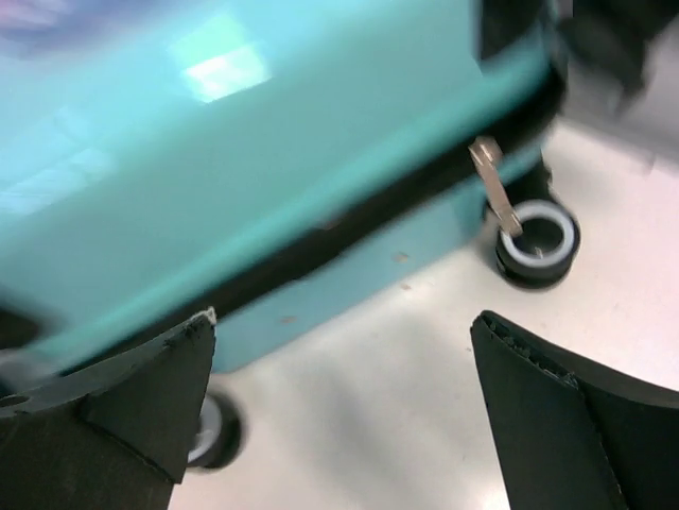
### Which of the wheel seen at (538, 242) and the teal shell seen at (212, 138) is at the greater distance from the camera?
Options: the wheel | the teal shell
the wheel

### depth of the point at (512, 359)
Options: 16.1 centimetres | 11.0 centimetres | 7.4 centimetres | 5.1 centimetres
11.0 centimetres

### distance from camera to the point at (313, 320)?
Options: 31.4 centimetres | 21.3 centimetres
31.4 centimetres

### Can you tell how far the point at (429, 227) is from the camera?
Options: 28.6 centimetres | 15.4 centimetres
28.6 centimetres

